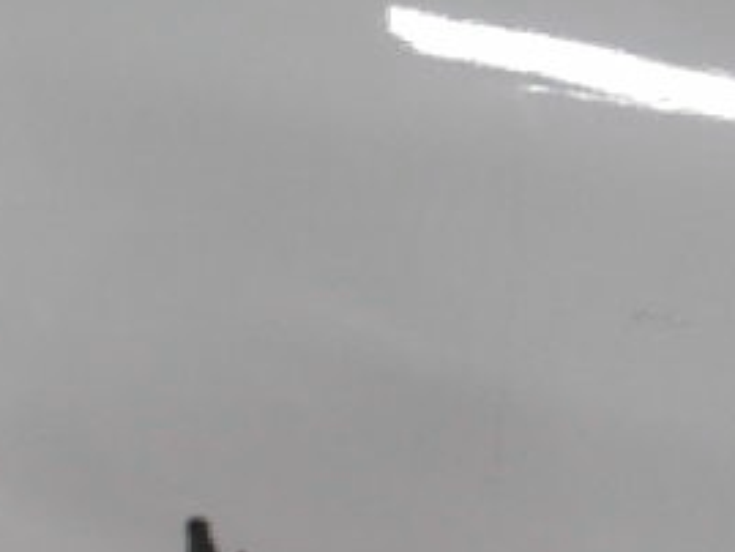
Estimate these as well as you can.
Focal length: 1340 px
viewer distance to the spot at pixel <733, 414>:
0.341 m
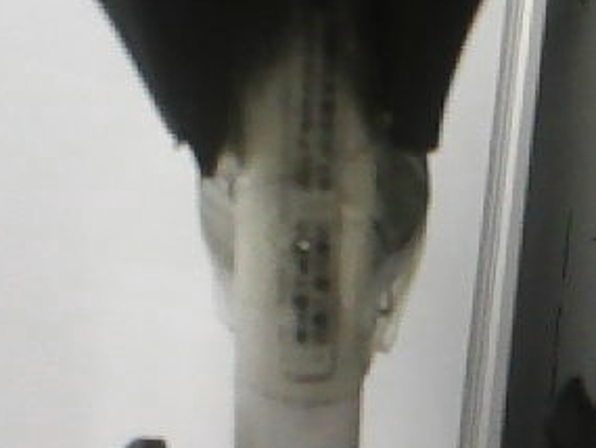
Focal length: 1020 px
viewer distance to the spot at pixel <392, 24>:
0.098 m
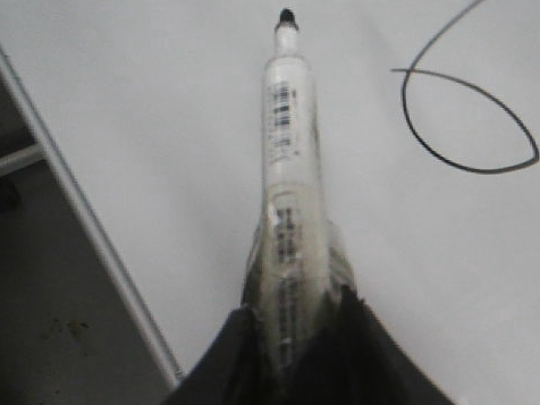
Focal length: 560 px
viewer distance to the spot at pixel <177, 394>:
0.084 m
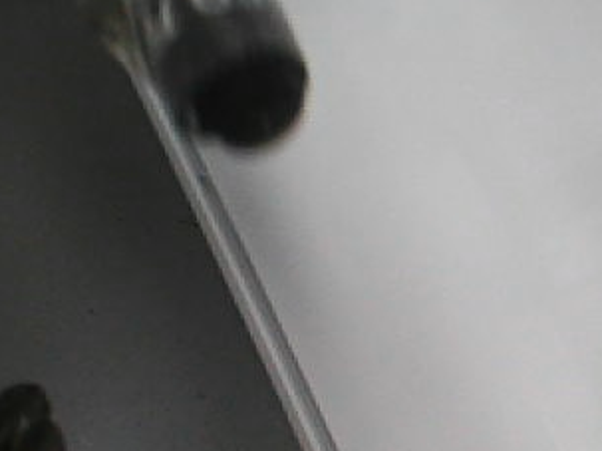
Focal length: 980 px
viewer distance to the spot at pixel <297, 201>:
0.418 m
